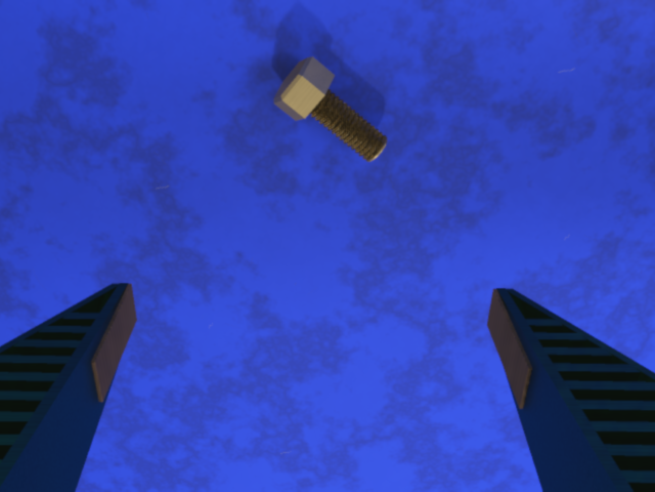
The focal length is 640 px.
Q: How much distance separates the camera from the bolt at 326,108? [cm] Leave out the unit.
A: 22.5
Q: Depth of point 411,338 from the viewer? [cm] Leave out the unit.
A: 29.6
Q: depth from camera for point 537,211
[cm] Leave out the unit.
A: 26.3
Q: Range to point 124,241? [cm] Leave out the unit.
A: 26.7
Q: Looking at this photo, what's the depth of point 238,53? [cm] Leave out the unit.
A: 22.9
Q: At what distance from the camera does point 586,112 appear? [cm] Leave out the unit.
A: 24.3
Q: Determine whether point 114,249 is positioned at a distance of less than 60 centimeters from the camera.
A: Yes
